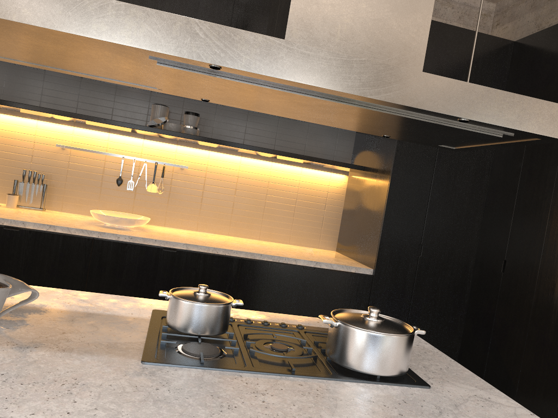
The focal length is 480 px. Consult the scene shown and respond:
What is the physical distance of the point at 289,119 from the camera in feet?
15.5

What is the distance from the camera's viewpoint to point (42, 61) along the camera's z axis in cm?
141

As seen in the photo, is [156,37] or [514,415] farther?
[514,415]

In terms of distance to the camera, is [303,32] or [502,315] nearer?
[303,32]

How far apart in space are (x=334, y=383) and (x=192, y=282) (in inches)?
97.4

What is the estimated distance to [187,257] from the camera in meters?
3.63

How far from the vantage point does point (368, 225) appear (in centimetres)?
421

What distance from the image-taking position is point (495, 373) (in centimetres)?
366

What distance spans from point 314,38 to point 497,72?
338cm

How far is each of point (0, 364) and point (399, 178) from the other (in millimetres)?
3306

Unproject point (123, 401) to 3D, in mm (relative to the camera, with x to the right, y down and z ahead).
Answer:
(-326, 404, 1012)

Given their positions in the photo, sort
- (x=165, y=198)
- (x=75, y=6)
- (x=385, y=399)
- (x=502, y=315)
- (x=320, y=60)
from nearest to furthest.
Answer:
(x=75, y=6) < (x=320, y=60) < (x=385, y=399) < (x=502, y=315) < (x=165, y=198)

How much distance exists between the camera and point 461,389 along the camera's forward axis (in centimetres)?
143

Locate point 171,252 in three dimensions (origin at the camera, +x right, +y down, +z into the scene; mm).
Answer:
(-798, 323, 3602)

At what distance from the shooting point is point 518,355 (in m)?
3.45

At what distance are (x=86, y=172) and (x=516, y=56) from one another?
3.85 meters

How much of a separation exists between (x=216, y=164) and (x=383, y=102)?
139 inches

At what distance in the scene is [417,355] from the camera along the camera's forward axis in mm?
1702

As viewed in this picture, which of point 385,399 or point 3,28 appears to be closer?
point 3,28

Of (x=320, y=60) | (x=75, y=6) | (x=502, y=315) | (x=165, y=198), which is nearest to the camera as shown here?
(x=75, y=6)

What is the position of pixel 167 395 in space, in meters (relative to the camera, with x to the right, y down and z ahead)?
(-0.25, 0.42, 1.08)

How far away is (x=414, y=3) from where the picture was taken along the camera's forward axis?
1.26 metres
